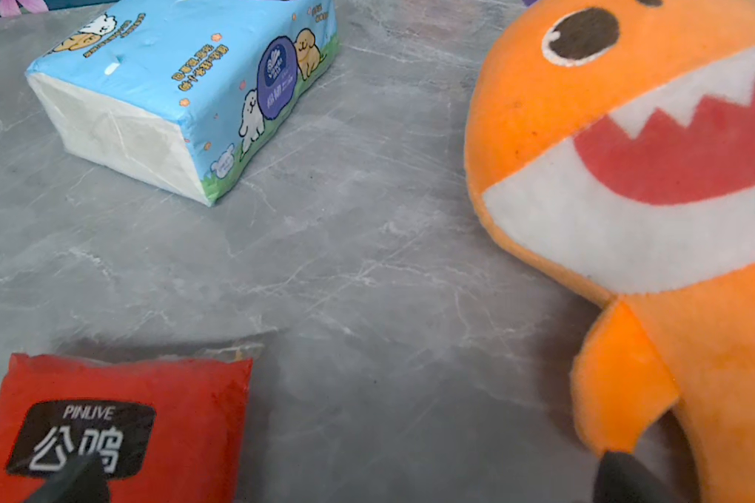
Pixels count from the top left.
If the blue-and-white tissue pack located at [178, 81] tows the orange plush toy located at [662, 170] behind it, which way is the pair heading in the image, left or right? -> left
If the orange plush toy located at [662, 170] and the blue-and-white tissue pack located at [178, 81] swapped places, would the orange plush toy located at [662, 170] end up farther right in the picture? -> no
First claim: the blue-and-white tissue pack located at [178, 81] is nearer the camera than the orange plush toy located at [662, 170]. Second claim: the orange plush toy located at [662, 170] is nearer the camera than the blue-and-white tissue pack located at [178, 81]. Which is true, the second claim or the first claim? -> the second claim
